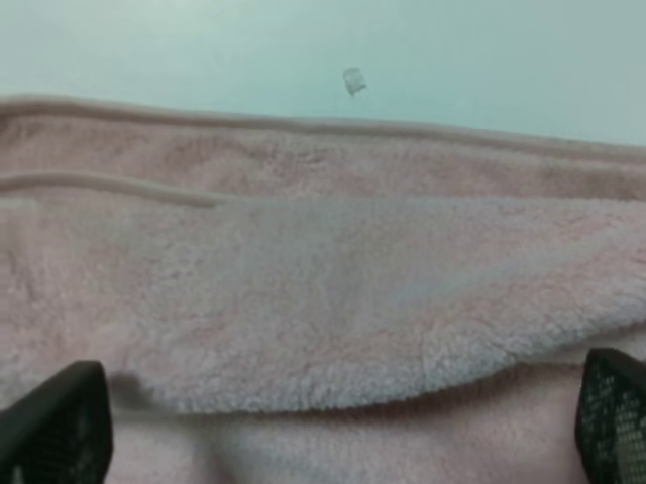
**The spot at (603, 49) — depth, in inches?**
7.0 in

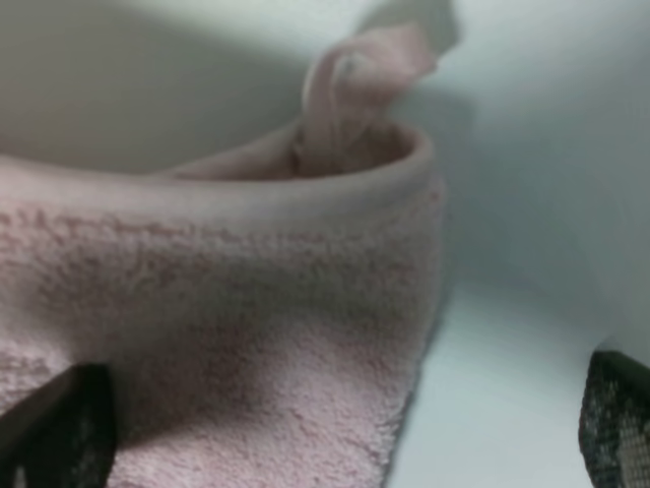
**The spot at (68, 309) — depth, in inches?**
3.9 in

